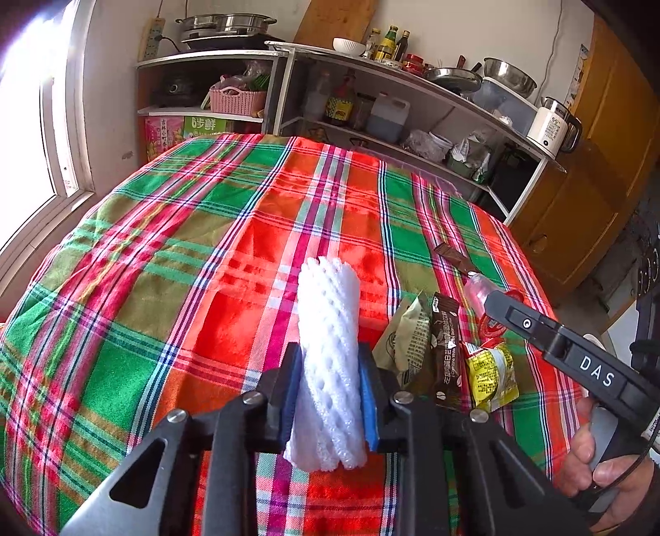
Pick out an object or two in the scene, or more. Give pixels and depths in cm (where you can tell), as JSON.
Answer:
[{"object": "olive-green wrapper", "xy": [406, 338], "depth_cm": 15.3}, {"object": "plaid tablecloth", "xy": [165, 267], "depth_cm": 15.3}, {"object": "brown wrapper strip", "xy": [452, 255], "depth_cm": 24.5}, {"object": "dark brown sachet", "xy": [448, 346], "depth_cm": 15.9}, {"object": "white foam net sleeve", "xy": [328, 330]}, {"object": "yellow snack packet", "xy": [491, 371], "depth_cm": 13.9}]

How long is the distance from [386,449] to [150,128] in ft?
4.484

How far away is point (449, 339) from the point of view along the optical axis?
162 millimetres

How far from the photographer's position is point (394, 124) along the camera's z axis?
0.924 m

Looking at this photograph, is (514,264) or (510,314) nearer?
(510,314)

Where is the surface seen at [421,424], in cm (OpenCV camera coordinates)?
(2.8, 4.1, 6.2)

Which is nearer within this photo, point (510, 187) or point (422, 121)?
point (510, 187)

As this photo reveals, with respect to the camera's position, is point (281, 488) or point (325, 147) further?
point (325, 147)

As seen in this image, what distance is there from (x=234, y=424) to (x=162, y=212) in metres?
0.204

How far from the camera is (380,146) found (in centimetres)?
103.4

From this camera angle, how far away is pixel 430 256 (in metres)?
0.241

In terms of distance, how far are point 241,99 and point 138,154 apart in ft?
2.183

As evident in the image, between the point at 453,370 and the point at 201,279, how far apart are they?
0.178 meters

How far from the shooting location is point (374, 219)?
0.848 ft

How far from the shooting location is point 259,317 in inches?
5.95

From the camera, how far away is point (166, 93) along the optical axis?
0.716m

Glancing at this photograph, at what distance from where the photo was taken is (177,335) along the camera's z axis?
0.128 metres

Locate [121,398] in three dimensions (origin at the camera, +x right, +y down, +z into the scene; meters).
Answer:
(-0.110, 0.061, 0.093)
